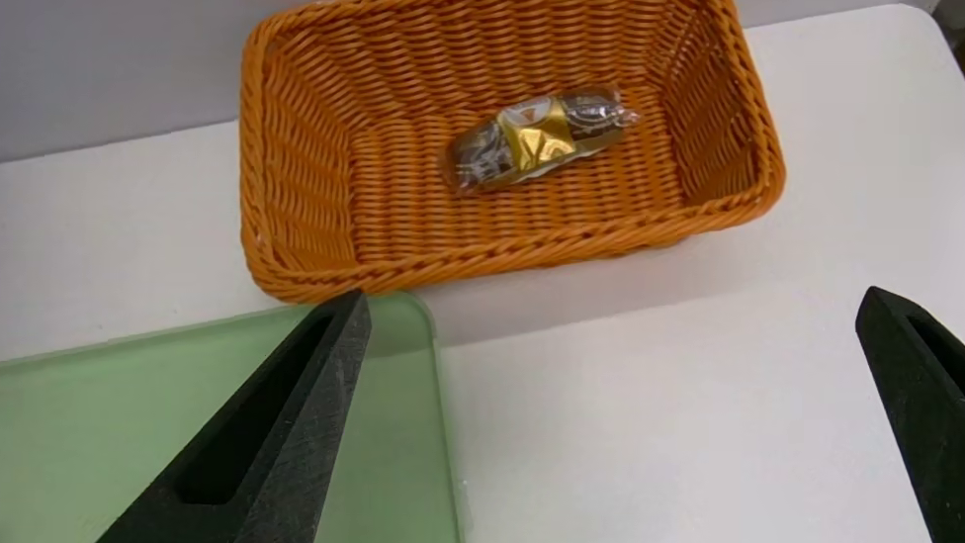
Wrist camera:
**Question:** What's the distance from my viewpoint to the wrapped snack? [inches] No need to be exact.
**Answer:** 17

**Question:** From end to end, how long is the wrapped snack? [inches] No need to be exact.
**Answer:** 5

**Question:** Tell me how wide the wrapped snack is. [inches] No need to be exact.
**Answer:** 2

